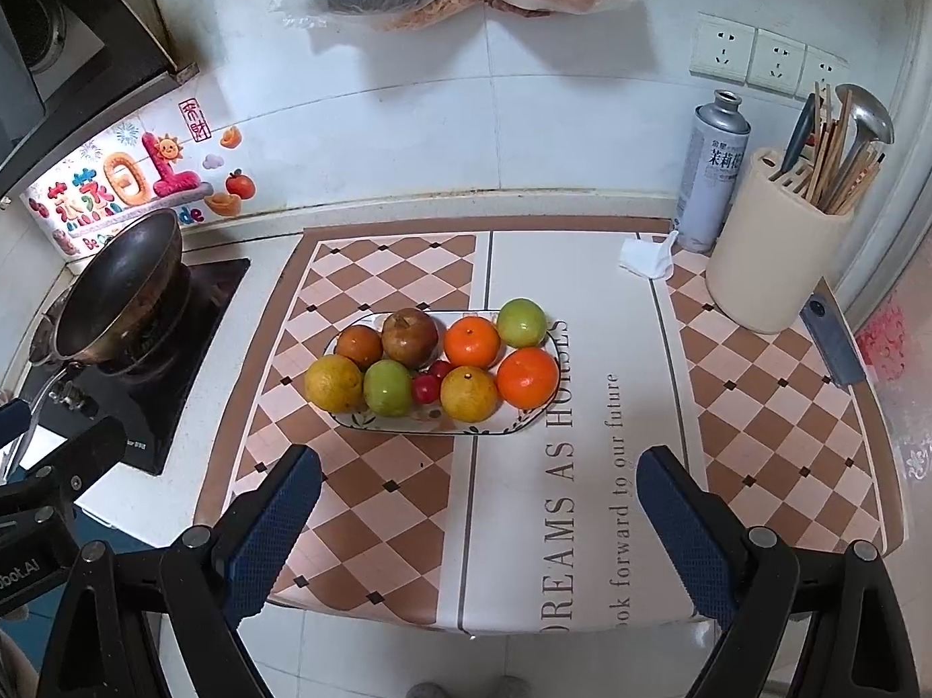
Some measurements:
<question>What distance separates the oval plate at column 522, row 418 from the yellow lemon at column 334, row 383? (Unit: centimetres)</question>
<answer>19.4 cm</answer>
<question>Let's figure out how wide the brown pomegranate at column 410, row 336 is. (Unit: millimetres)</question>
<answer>64 mm</answer>
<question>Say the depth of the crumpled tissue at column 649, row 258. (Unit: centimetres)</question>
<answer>54.7 cm</answer>
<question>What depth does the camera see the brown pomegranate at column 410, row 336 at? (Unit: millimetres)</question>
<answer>442 mm</answer>
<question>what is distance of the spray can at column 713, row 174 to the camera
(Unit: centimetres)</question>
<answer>45.3 cm</answer>
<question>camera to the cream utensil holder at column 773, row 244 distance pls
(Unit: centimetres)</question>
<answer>37.4 cm</answer>
